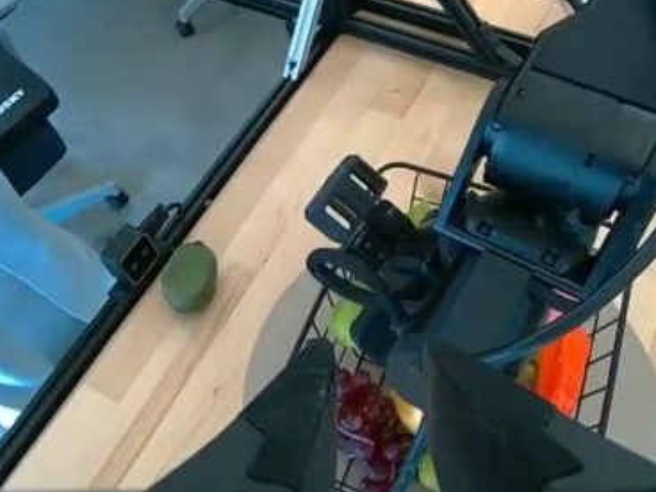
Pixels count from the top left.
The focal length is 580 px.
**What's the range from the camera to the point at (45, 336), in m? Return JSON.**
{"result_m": 1.489}

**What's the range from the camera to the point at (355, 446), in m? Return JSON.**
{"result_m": 0.453}

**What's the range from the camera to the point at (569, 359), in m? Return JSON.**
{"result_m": 0.438}

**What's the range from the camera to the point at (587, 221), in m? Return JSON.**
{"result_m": 0.249}

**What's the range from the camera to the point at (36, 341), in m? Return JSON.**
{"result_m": 1.484}

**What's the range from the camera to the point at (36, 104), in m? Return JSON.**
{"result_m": 1.093}

